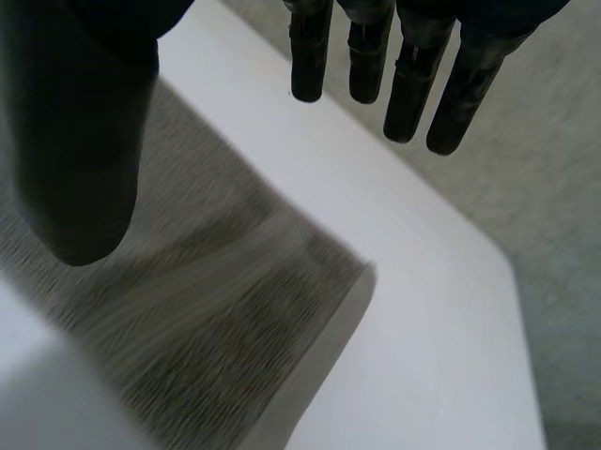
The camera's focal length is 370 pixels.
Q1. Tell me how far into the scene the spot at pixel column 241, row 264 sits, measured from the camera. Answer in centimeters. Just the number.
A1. 26.8

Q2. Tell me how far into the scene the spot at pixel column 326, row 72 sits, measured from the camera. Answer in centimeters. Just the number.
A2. 64.8

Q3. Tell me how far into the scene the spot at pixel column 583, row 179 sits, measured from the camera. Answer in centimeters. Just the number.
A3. 55.7

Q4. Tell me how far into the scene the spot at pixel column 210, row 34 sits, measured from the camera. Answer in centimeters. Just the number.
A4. 54.0

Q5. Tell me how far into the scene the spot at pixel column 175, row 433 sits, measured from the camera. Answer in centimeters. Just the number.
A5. 17.8

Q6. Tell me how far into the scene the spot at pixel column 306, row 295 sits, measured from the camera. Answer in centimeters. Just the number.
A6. 28.7

